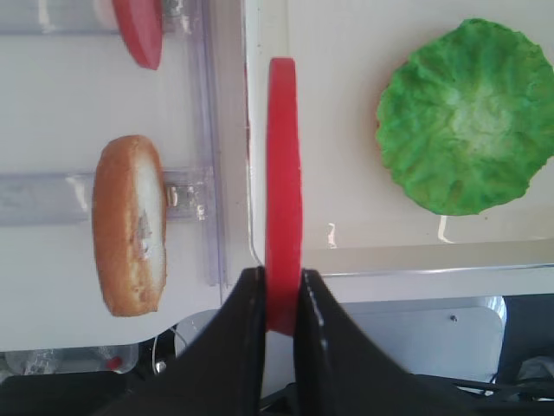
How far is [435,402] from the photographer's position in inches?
2.38

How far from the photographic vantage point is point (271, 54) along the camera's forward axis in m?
0.260

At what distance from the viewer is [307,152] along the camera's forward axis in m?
0.280

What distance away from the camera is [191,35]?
9.86 inches

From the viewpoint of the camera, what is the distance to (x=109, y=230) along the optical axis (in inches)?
7.11

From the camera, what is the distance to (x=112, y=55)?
251mm

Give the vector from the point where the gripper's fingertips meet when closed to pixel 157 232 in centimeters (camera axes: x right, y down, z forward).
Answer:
(-6.5, -0.5, 10.3)

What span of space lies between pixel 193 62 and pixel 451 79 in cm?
15.5

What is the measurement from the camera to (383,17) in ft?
0.854

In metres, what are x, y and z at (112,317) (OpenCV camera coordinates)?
(-0.115, 0.089, 0.297)

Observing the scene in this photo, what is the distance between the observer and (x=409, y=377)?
6.8cm

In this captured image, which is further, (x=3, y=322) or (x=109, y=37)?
(x=3, y=322)

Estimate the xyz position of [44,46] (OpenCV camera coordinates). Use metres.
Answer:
(-0.134, -0.082, 0.246)

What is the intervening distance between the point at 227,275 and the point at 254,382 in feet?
0.715

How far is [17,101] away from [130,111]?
0.064 m

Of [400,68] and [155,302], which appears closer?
[155,302]

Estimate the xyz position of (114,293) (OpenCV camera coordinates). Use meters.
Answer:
(-0.072, 0.046, 0.188)

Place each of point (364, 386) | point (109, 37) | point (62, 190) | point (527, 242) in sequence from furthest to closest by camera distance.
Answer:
point (527, 242) → point (62, 190) → point (109, 37) → point (364, 386)

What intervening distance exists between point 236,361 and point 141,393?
0.054ft

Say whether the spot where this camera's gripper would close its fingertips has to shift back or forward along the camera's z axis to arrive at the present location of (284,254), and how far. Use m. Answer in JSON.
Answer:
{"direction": "back", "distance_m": 0.024}

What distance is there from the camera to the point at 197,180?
275mm

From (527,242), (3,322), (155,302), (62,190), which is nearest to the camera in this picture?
(155,302)

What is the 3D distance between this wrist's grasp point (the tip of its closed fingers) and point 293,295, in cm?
2.1

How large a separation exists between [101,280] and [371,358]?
5.79 inches

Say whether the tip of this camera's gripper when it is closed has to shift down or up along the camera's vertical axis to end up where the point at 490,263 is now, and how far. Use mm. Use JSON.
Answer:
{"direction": "down", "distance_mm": 24}

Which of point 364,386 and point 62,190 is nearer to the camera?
point 364,386

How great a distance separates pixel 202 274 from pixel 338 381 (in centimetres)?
23.9
